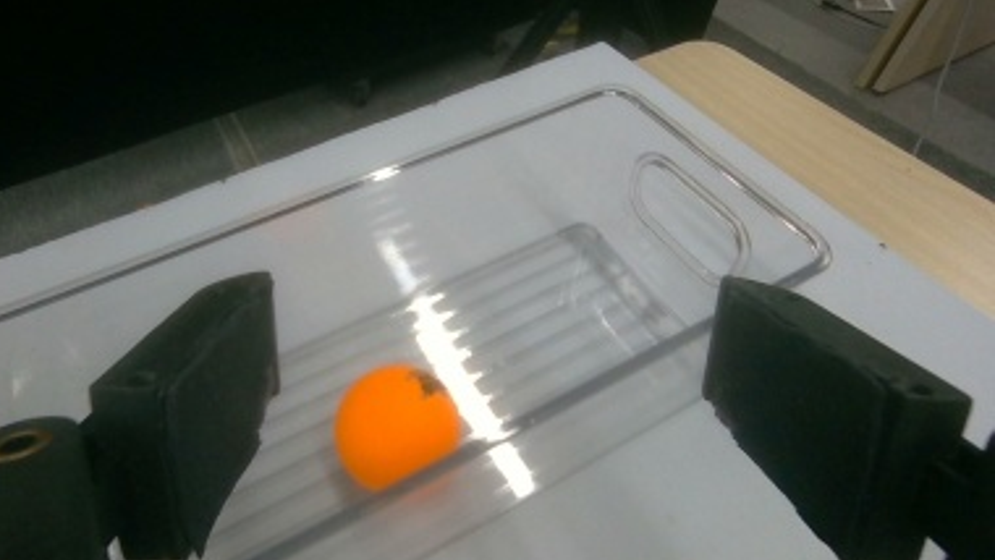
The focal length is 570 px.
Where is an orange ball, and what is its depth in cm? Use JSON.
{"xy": [399, 414], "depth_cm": 17.2}
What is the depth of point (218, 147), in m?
1.37
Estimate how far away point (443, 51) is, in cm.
159.0
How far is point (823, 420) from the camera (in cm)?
7.3
